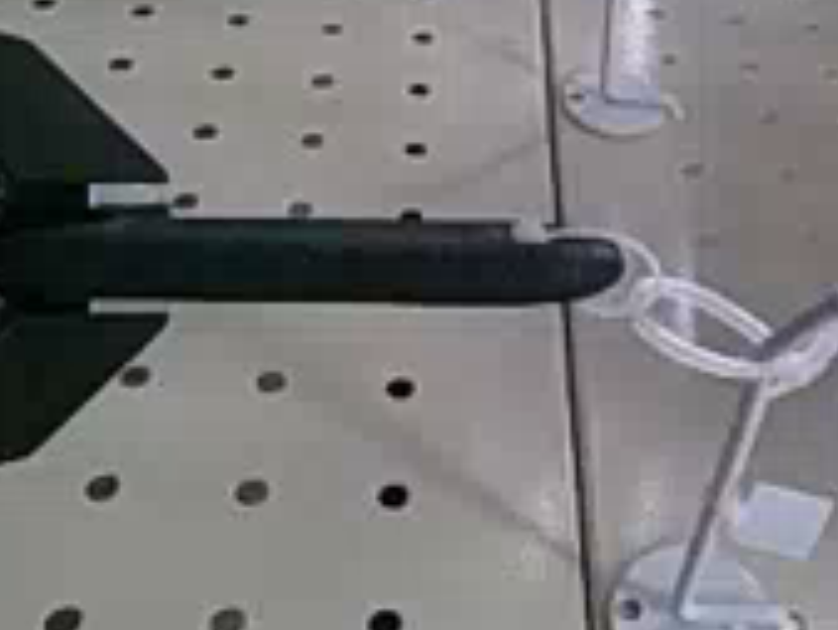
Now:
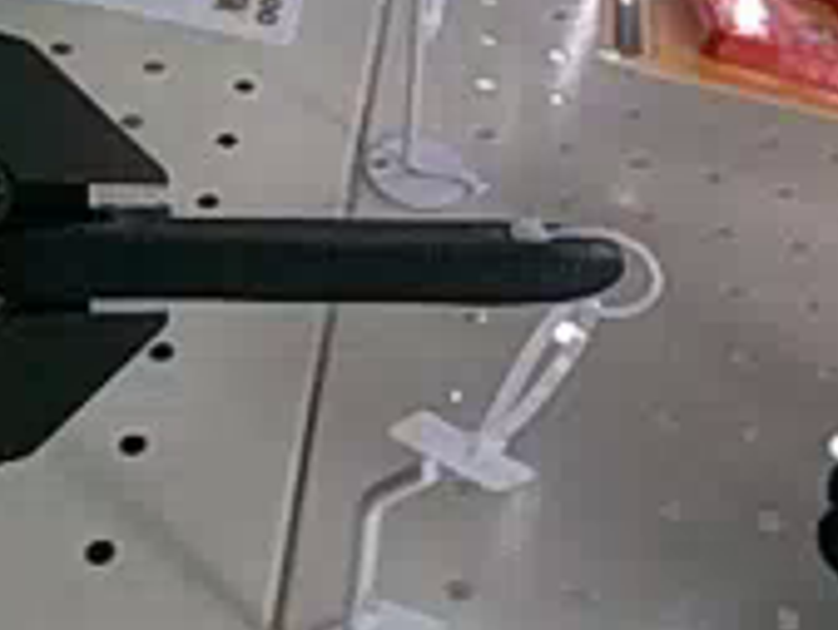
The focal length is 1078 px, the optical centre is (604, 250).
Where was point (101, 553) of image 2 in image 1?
[395, 498]
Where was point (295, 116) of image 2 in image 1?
[478, 60]
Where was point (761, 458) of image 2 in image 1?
out of view
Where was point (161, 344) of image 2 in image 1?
hidden
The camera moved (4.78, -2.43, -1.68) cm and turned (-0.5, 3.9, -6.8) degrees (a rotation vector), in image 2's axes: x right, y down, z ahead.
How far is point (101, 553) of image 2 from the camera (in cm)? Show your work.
Match in image 1: (395, 498)
Lens distortion: small
With the camera's turn undone = (395, 498) rotated by (0.5, -3.9, 6.8) degrees = (290, 461)
Parallax in x = 290 - 101 = 189 px
Pixels from centre = 290 - 604 = -314 px
Depth = (focal length * move right - pixels from centre * move ahead) / parallax = (1078 * 4.78 - (-314) * (-1.68)) / 189 = (5152.84 - 527.52) / 189 = 4625.32 / 189 = 24.5 cm
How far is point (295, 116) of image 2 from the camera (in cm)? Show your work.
Match in image 1: (478, 60)
Lens distortion: small
With the camera's turn undone = (478, 60) rotated by (0.5, -3.9, 6.8) degrees = (427, 30)
Parallax in x = 427 - 295 = 132 px
Pixels from centre = 427 - 604 = -177 px
Depth = (focal length * move right - pixels from centre * move ahead) / parallax = (1078 * 4.78 - (-177) * (-1.68)) / 132 = (5152.84 - 297.36) / 132 = 4855.48 / 132 = 36.8 cm
